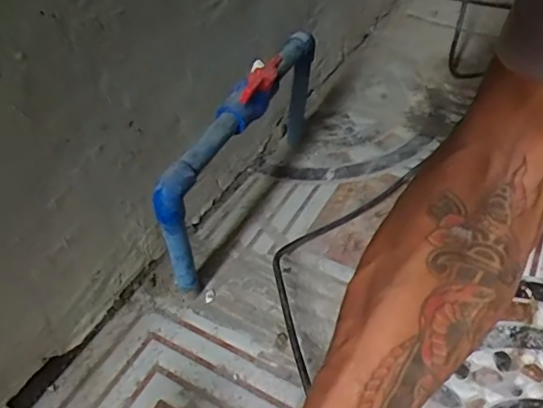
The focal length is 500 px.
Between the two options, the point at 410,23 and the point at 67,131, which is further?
the point at 410,23

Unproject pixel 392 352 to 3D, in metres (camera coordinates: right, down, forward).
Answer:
(0.065, 0.079, 0.268)

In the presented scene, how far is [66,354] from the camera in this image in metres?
0.469

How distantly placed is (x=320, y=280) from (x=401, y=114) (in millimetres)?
314

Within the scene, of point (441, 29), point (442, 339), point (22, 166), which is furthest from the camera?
point (441, 29)

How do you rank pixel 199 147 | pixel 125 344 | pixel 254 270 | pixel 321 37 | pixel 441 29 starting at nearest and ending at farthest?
pixel 199 147, pixel 125 344, pixel 254 270, pixel 321 37, pixel 441 29

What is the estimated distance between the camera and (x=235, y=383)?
445 mm

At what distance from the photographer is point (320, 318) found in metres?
0.486

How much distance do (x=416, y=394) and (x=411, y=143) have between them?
455 millimetres

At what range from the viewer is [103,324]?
0.491 metres

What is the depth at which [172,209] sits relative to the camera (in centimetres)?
39.7

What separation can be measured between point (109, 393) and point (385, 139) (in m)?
0.458

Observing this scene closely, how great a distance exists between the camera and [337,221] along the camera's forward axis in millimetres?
573

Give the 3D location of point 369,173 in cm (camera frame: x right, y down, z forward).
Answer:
(12.3, -3.8, 63.2)

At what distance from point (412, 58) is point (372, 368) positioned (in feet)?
2.169

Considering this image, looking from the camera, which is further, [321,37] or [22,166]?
[321,37]

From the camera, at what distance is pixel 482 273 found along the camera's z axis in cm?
27.8

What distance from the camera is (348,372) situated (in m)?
0.268

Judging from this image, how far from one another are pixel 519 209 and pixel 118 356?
0.363 metres

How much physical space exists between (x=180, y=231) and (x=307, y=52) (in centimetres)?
25.5

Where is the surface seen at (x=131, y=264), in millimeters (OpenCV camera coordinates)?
(-142, 62, 512)

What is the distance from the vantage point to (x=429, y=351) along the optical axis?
27.3 centimetres

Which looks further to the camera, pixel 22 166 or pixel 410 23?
pixel 410 23
